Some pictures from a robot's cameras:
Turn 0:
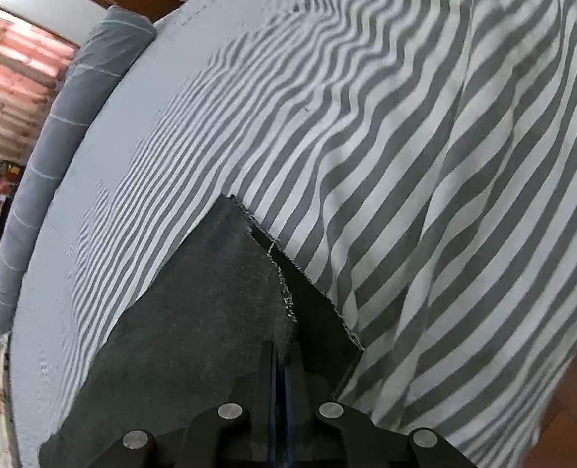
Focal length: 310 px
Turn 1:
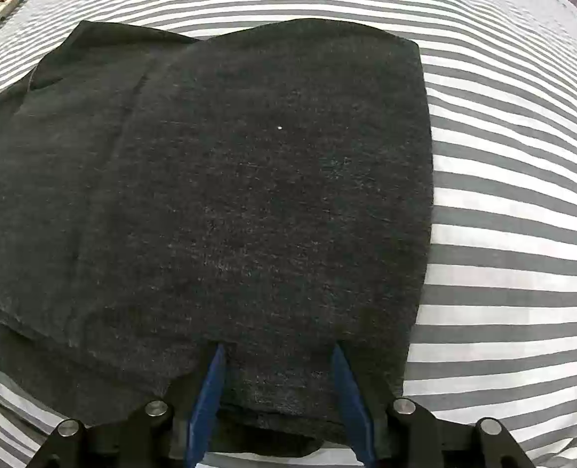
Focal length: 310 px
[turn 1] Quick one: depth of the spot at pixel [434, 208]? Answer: 123 mm
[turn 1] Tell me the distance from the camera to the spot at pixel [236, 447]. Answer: 98 mm
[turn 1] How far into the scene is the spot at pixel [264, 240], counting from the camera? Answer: 114 mm
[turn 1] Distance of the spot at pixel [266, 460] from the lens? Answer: 101 mm
